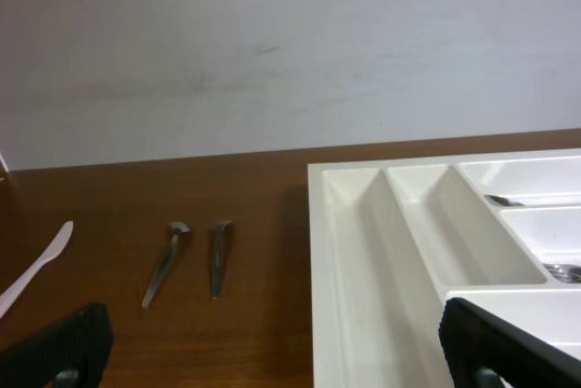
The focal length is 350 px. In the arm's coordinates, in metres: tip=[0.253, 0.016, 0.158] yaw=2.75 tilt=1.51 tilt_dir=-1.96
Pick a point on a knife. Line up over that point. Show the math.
Knife: pixel (25, 276)
Going straight down, the gripper lands: below the picture
Gap right in the picture: about -0.291 m
Gap up in the picture: about 0.216 m
Picture right, in the arm's axes = (cos(yaw), sin(yaw)) = (cos(2.75), sin(2.75)) = (-0.924, 0.382)
Picture up, in the arm's axes = (-sin(yaw), cos(yaw)) = (-0.382, -0.924)
Move = gap right * picture right + gap up * picture up = -0.291 * (-0.924, 0.382) + 0.216 * (-0.382, -0.924) = (0.186, -0.311) m
New position = tip + move = (0.253, 0.016) + (0.186, -0.311) = (0.439, -0.295) m
Distance to move = sqrt(0.186^2 + (-0.311)^2) = 0.362 m
Lined up before moving (within 0.02 m)? 0.362 >= 0.02, so no
